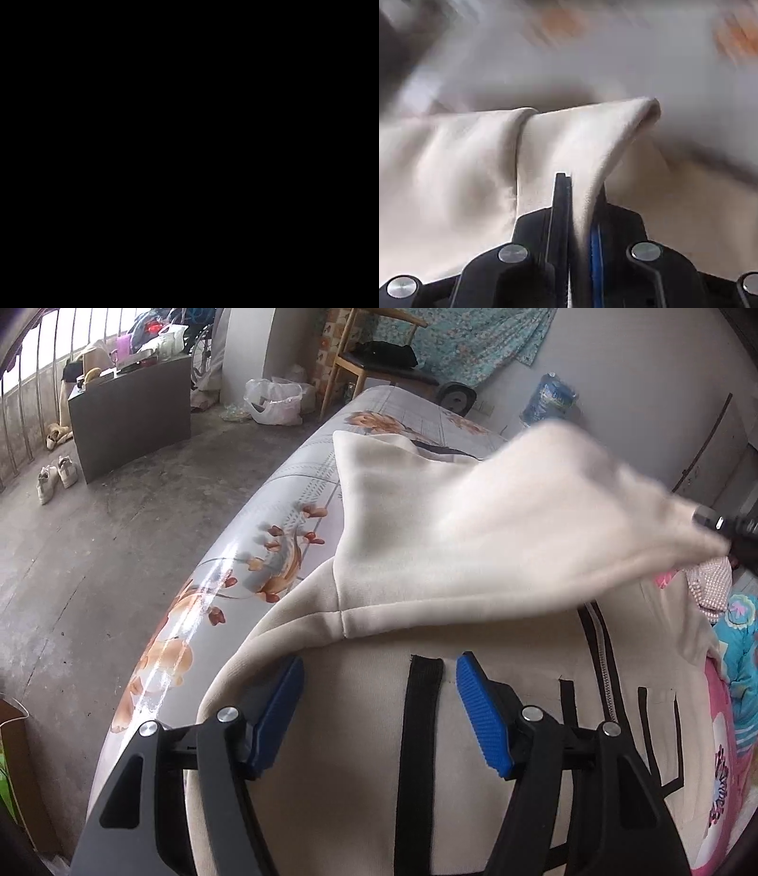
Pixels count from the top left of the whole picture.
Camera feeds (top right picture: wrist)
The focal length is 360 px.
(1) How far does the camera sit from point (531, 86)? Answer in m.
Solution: about 0.446 m
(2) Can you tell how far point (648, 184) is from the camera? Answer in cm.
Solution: about 29.7 cm
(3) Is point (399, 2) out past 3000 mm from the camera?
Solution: no
